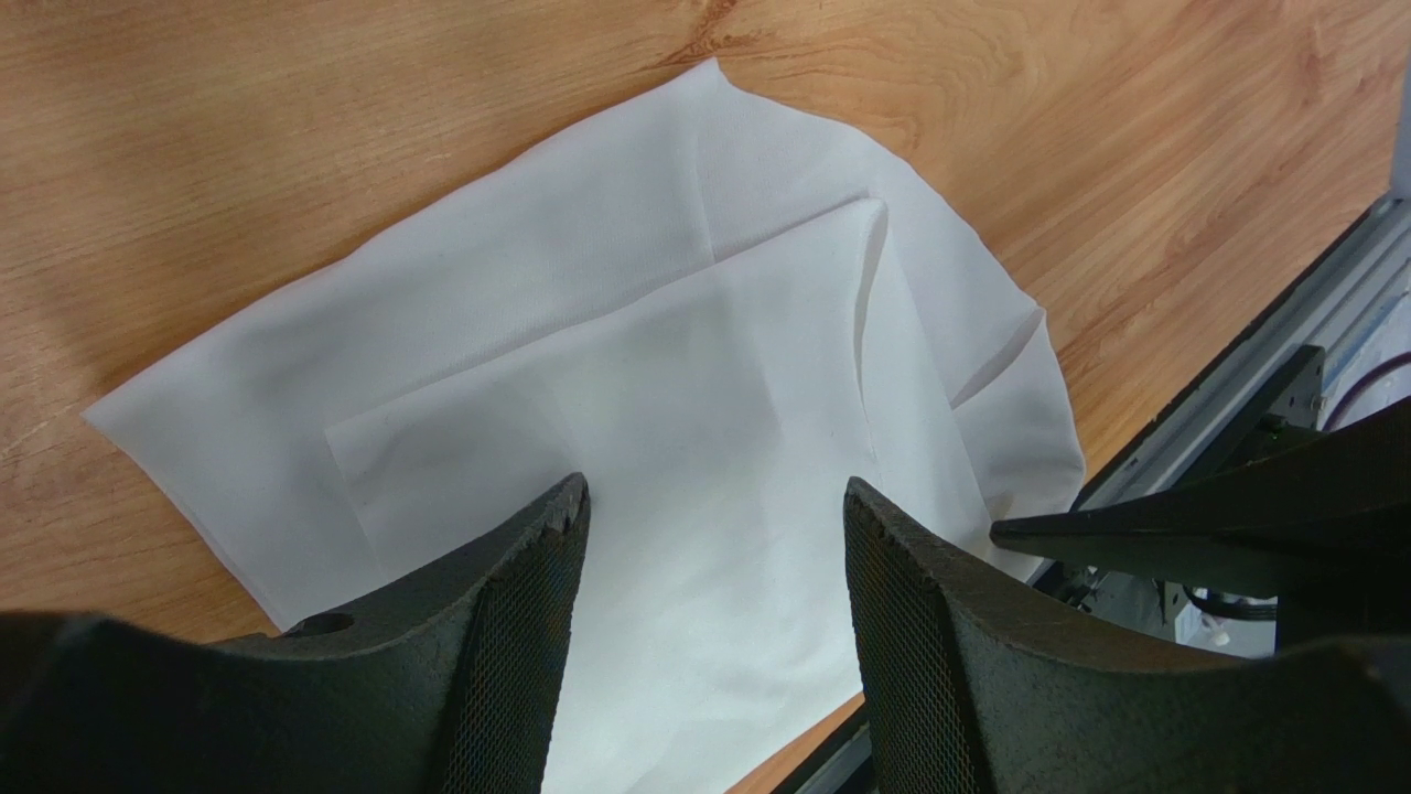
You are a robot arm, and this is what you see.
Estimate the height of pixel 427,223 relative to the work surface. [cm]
0.0
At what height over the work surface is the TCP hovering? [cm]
2.0
